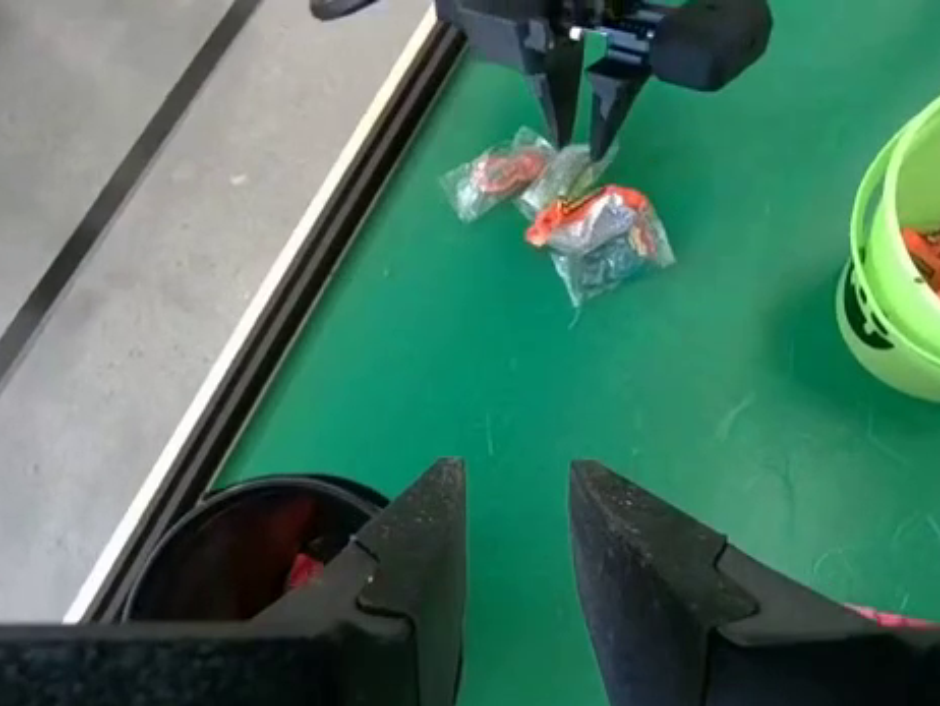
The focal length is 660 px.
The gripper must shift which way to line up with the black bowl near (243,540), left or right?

My answer: left.

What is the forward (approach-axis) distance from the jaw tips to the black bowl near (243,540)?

About 8 inches, forward only.

